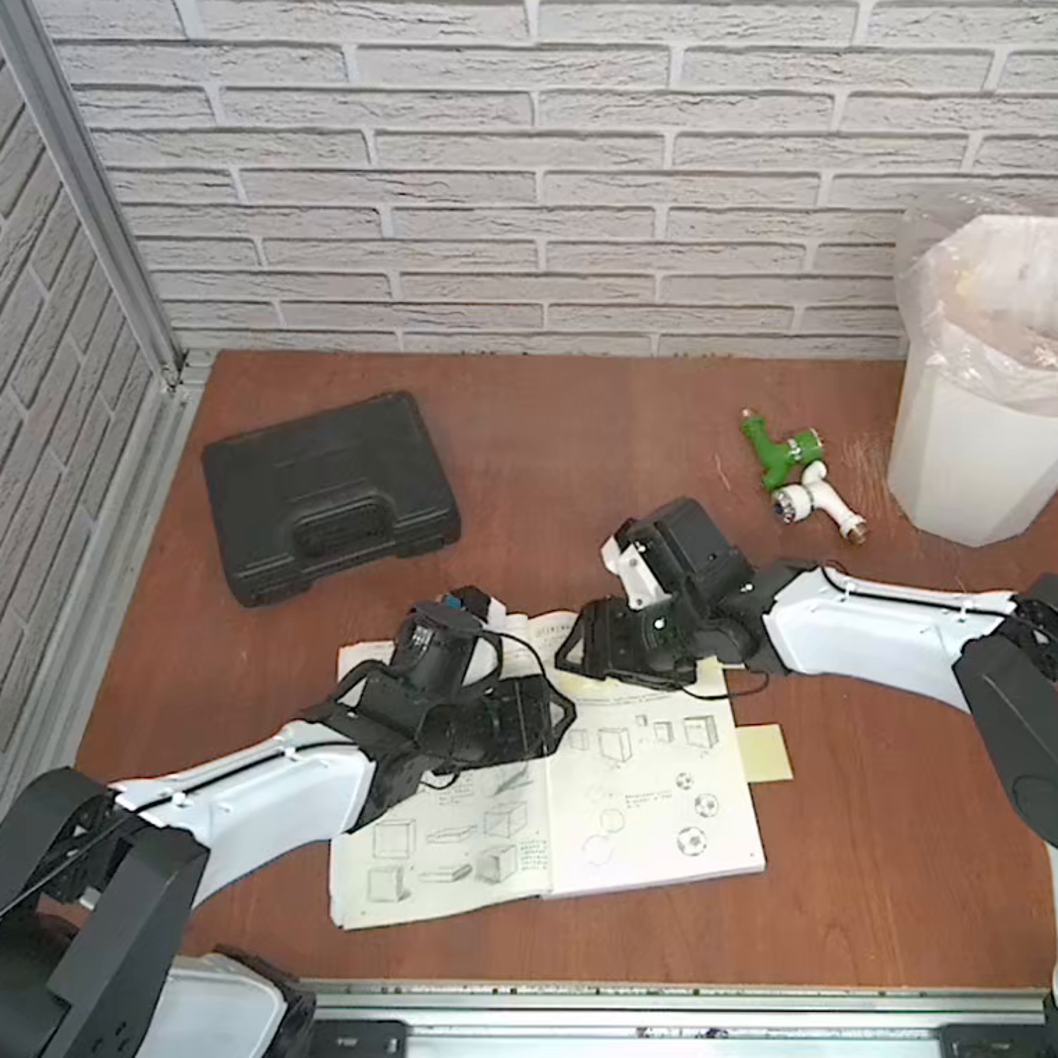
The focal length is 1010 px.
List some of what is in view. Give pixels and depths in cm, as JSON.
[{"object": "green plastic tap", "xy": [781, 462], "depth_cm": 111.3}, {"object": "yellow sticky note", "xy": [763, 749], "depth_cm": 90.9}, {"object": "white trash bin", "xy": [1005, 380], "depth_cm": 84.5}, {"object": "white plastic tap", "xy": [792, 503], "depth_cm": 105.2}, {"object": "black plastic tool case", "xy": [294, 501], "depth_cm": 102.3}]
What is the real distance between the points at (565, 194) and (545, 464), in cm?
29.6
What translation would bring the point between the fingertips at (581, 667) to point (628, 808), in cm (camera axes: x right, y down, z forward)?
4.2, 10.9, -6.3
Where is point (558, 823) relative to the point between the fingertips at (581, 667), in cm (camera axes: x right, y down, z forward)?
-1.8, 11.9, -7.2
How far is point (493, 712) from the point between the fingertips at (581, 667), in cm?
14.8
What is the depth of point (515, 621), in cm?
97.8
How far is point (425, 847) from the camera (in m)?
0.868
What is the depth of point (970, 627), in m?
0.570
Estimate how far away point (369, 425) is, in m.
1.091
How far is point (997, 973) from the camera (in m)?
0.809
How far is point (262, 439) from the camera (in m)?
1.070
